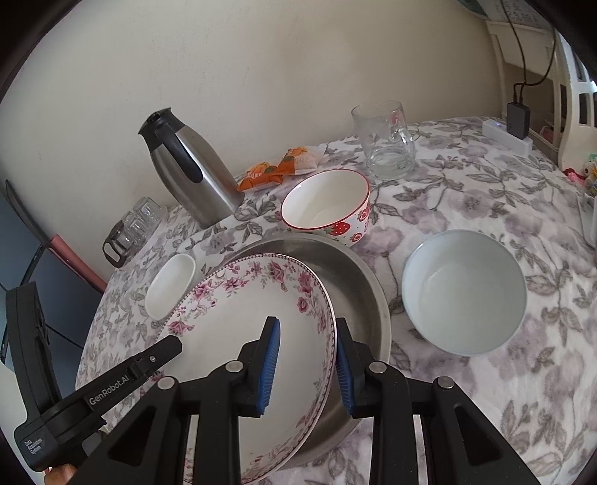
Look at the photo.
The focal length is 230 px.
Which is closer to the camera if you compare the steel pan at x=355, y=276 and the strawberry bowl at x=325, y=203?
steel pan
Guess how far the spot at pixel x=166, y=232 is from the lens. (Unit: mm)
579
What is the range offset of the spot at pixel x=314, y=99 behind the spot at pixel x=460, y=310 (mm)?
277
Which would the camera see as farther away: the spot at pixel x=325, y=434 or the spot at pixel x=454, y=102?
spot at pixel x=454, y=102
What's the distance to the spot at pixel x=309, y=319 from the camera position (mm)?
145
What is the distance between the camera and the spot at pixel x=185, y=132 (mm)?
340
